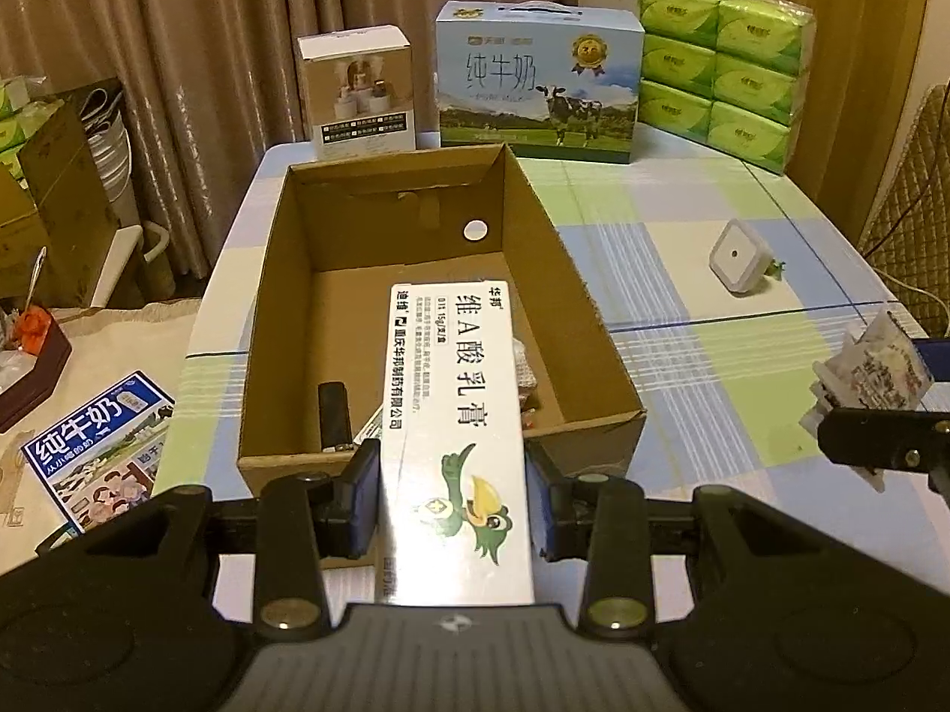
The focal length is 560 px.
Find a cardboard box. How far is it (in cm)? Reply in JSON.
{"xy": [359, 227], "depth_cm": 55.2}
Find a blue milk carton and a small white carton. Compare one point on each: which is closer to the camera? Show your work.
Blue milk carton: at (546, 79), depth ~ 68.5 cm
Small white carton: at (455, 502), depth ~ 13.3 cm
Depths: 13.3 < 68.5
Closer to the camera: small white carton
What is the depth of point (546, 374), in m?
0.461
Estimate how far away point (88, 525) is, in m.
0.506
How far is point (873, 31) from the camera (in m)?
0.731
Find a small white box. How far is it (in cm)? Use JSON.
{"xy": [359, 106], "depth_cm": 65.6}
